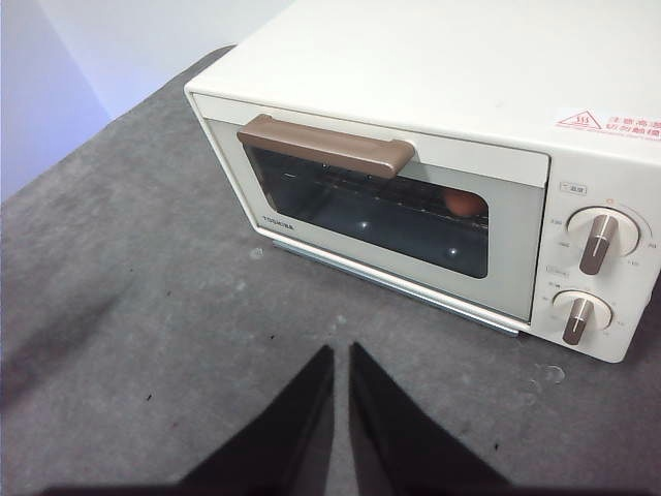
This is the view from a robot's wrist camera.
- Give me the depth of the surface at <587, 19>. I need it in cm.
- About 32.3 centimetres
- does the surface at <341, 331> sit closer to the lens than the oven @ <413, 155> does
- Nope
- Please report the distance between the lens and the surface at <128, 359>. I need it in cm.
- About 46.4 centimetres
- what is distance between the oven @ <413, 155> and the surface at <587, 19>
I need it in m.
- About 0.160 metres
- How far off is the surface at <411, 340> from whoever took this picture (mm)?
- About 413 millimetres
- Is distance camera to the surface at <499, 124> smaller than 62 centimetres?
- Yep
